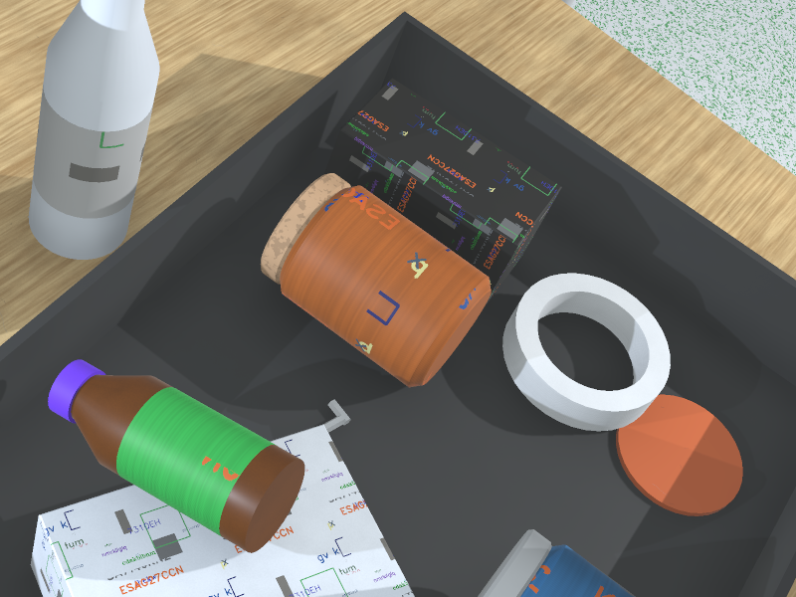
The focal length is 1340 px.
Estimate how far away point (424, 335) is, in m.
0.765
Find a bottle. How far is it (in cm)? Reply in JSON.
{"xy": [181, 452], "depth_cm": 64.0}
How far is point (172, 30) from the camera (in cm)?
95.0
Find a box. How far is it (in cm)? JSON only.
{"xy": [444, 179], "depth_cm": 82.8}
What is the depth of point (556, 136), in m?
0.901
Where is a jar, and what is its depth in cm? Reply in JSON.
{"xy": [374, 278], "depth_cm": 77.0}
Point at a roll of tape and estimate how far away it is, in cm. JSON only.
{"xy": [562, 389], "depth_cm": 81.9}
